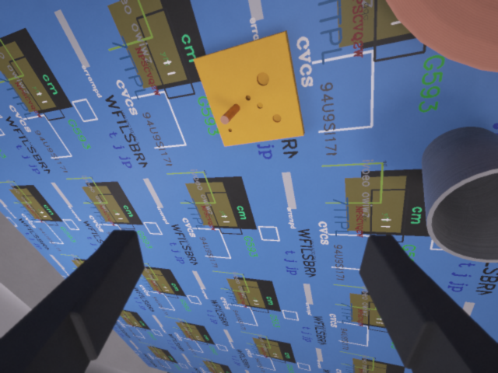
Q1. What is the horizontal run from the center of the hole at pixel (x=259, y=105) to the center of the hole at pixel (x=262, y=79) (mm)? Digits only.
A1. 25

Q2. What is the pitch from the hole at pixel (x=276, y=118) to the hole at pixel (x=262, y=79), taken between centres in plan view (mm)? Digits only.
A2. 39

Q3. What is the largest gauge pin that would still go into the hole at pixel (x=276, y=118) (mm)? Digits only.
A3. 9

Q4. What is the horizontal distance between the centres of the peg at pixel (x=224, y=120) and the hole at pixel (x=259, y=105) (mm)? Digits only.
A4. 25

